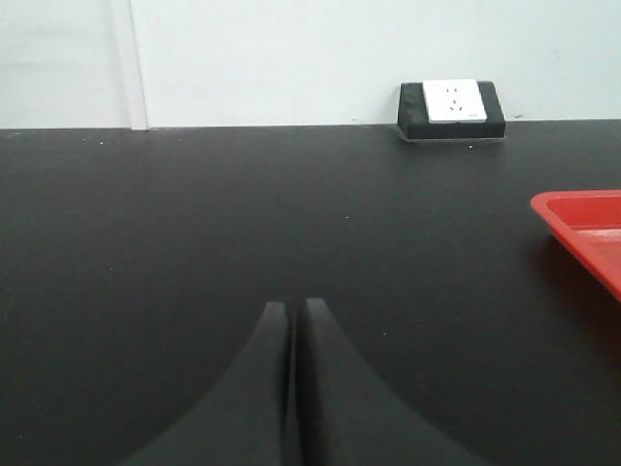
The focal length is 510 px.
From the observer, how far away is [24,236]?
1.683 feet

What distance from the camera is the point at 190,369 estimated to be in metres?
0.347

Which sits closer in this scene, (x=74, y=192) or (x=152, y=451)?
(x=152, y=451)

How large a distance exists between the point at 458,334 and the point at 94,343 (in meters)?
0.265

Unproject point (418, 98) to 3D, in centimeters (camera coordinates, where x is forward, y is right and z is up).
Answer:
(79.8, 17.2, 21.3)

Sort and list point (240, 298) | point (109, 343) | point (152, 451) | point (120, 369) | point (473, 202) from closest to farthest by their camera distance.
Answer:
1. point (152, 451)
2. point (120, 369)
3. point (109, 343)
4. point (240, 298)
5. point (473, 202)

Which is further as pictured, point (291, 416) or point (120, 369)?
point (120, 369)

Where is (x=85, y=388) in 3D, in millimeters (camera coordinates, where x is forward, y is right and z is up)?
(333, -146, -101)

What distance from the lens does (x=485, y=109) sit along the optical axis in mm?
786

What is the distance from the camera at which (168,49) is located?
796 millimetres

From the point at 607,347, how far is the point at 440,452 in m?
0.359

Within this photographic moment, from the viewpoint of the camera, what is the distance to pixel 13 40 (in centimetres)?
77.8

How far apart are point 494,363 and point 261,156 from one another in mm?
459

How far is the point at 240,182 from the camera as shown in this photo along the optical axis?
2.095 ft

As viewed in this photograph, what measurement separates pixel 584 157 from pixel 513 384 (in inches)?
19.11

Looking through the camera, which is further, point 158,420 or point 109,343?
point 109,343

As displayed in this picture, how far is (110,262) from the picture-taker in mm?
467

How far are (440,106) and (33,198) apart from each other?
584 mm

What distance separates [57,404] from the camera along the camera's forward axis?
32.1cm

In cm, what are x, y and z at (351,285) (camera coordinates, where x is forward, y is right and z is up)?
(43.4, 3.5, -4.5)

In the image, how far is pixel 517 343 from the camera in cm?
37.0

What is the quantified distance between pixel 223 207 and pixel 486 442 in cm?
36.9

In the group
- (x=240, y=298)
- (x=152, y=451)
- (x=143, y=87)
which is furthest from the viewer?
(x=143, y=87)
